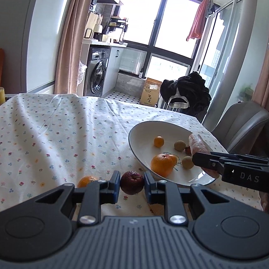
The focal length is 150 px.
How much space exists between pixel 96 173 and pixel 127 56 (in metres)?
2.838

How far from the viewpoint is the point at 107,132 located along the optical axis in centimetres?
35.7

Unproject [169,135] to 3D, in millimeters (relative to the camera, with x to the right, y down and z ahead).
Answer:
(86, 3, 380)

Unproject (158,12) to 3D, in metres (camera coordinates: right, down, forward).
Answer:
(0.426, -2.171, 2.065)

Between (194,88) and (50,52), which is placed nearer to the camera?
(50,52)

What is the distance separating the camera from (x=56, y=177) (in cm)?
20.5

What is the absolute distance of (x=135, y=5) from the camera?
2.097 m

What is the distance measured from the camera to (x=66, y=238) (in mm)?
43

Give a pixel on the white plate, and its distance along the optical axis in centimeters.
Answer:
(139, 137), 33.0 centimeters

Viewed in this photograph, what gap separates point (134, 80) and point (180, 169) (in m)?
2.697

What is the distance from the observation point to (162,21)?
2.145 metres

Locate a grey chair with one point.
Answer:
[240, 126]

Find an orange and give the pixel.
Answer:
[87,181]

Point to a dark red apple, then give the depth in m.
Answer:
(131, 182), 0.127 m

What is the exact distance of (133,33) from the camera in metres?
2.405

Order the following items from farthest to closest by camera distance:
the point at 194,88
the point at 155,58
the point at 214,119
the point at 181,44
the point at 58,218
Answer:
the point at 155,58, the point at 181,44, the point at 214,119, the point at 194,88, the point at 58,218

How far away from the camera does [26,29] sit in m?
0.559

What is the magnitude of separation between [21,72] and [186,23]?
2605 millimetres

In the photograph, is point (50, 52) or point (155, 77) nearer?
point (50, 52)

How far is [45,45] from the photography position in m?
0.767

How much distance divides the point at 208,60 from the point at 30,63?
83.29 inches
